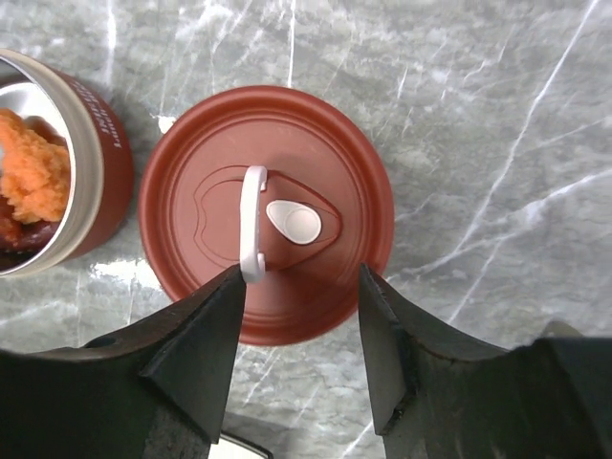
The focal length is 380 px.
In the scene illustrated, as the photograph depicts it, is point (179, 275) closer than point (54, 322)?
Yes

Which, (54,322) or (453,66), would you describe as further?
(54,322)

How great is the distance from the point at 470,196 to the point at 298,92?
12.6 cm

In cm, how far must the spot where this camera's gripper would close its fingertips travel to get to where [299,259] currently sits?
1.4

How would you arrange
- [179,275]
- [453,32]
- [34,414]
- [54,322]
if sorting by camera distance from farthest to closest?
1. [54,322]
2. [453,32]
3. [179,275]
4. [34,414]

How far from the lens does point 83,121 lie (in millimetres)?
182

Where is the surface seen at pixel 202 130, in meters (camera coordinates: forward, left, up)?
(0.162, 0.048, 0.042)

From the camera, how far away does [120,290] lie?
0.791 feet

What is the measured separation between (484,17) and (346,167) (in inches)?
5.26

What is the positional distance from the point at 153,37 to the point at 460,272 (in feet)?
0.76

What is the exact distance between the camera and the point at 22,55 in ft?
0.59

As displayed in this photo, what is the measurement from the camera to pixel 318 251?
0.525ft

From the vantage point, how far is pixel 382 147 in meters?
0.22

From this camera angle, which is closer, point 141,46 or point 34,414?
point 34,414

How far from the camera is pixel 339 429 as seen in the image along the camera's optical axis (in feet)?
0.81

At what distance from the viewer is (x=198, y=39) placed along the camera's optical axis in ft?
0.72

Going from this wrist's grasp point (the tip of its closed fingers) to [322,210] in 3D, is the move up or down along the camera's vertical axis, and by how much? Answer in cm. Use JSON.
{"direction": "up", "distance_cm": 2.5}

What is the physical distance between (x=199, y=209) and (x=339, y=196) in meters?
0.06

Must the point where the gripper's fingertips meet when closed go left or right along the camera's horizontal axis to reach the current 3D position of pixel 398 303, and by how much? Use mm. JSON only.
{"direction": "right", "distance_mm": 28}

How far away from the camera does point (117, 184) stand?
203 mm

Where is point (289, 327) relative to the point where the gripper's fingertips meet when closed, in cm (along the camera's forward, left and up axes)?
(1.9, 0.5, -2.6)

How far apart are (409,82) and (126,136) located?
0.17 meters

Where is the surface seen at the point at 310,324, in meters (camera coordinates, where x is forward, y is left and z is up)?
(0.166, 0.001, -0.043)

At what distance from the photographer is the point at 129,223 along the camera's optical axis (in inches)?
9.22

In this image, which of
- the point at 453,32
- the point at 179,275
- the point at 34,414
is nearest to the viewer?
the point at 34,414

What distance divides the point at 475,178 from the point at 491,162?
0.01 m

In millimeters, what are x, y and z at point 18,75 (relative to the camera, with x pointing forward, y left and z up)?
(211, 167, 86)
